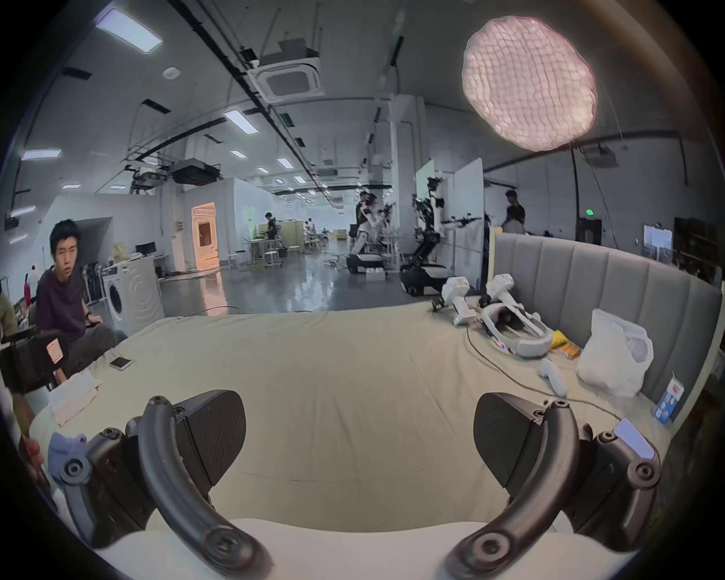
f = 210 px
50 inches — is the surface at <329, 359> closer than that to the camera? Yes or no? yes
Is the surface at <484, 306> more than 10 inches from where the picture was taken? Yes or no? yes
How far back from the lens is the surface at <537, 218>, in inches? Approximately 228.8 inches.
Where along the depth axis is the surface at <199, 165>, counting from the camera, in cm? The surface at <199, 165> sits about 436.8 centimeters away.
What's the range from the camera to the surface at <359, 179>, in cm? Maybe 680.8 centimeters.
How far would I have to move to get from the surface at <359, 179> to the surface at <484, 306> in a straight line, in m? It's about 7.115 meters.
